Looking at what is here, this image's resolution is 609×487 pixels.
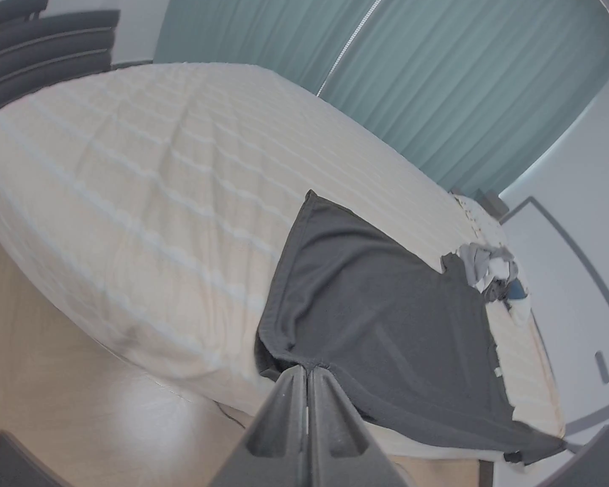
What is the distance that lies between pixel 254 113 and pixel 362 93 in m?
1.19

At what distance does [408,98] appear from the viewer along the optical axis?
1314 millimetres

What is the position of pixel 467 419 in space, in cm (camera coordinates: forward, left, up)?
(25.0, -28.0, -29.6)

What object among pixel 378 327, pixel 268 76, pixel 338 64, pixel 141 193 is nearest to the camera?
pixel 141 193

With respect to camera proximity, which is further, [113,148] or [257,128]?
[257,128]

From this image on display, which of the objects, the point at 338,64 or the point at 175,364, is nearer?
the point at 175,364

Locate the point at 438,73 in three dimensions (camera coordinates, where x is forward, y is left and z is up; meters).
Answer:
(1.151, -0.908, 1.184)

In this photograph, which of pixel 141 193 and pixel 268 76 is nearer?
pixel 141 193

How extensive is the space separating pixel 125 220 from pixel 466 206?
170.4cm

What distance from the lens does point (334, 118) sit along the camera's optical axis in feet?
3.36

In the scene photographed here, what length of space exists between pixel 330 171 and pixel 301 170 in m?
0.11

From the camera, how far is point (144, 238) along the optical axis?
21.1cm

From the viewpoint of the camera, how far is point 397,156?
122.9 centimetres

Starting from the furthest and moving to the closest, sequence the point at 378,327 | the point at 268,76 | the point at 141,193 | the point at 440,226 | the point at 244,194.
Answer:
the point at 268,76, the point at 440,226, the point at 244,194, the point at 378,327, the point at 141,193

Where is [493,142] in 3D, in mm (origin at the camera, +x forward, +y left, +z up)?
(1343, -1502, 833)

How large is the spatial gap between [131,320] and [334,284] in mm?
256

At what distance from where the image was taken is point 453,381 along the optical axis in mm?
295

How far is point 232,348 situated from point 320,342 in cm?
10.1

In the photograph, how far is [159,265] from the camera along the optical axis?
20.6cm

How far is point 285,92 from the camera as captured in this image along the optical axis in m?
0.91

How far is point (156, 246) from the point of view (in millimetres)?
213

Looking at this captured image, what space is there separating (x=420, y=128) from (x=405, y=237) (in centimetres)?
136.4

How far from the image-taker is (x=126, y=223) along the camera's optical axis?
20.9 cm
